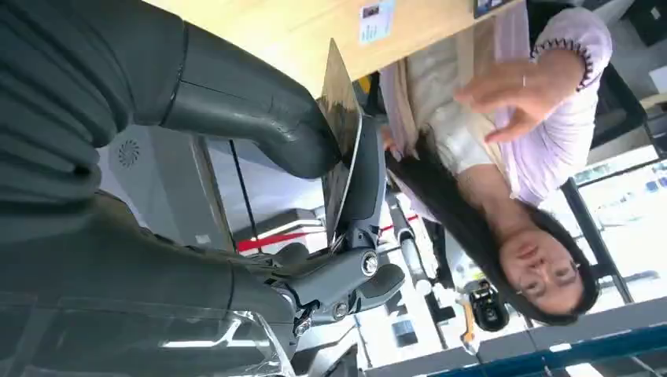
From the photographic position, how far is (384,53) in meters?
0.614

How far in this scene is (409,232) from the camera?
6.100 feet

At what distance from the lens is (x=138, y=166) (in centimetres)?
112.7

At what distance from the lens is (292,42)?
502 mm

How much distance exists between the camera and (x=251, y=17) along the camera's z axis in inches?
16.86

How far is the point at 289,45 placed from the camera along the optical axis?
507 mm

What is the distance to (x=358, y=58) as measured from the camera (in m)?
0.603

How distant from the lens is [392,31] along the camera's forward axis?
1.835 feet

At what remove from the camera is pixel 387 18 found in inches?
20.65

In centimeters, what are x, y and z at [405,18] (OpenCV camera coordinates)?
(11.3, -27.5, 53.9)

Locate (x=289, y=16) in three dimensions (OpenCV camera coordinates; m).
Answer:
(-0.059, -0.233, 0.452)

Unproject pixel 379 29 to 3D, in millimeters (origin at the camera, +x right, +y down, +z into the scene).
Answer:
(73, -259, 543)
